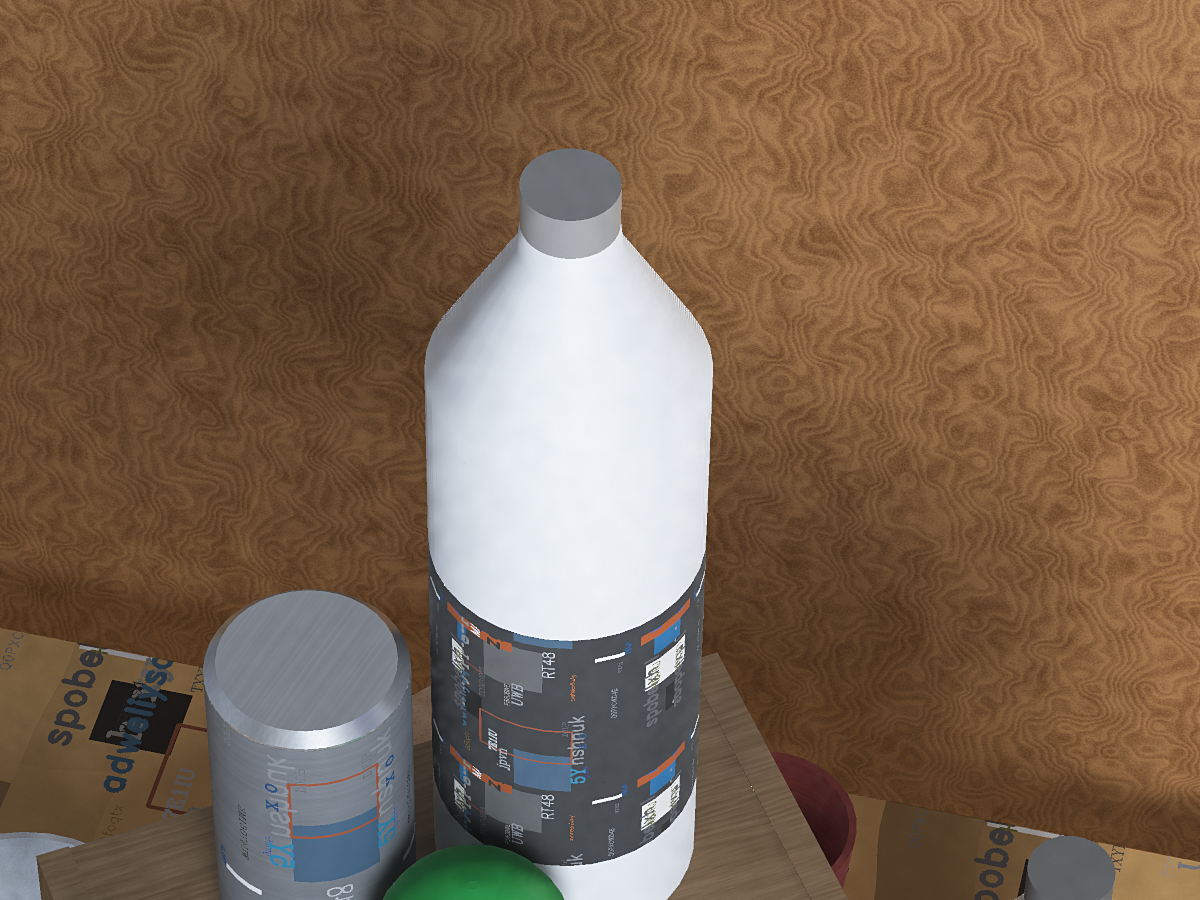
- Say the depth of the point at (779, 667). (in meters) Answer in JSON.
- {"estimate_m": 2.19}
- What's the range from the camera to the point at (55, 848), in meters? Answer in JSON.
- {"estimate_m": 2.08}
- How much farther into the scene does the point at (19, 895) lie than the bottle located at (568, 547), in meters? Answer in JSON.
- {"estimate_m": 0.55}
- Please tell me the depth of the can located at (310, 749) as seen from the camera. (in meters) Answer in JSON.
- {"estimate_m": 1.59}
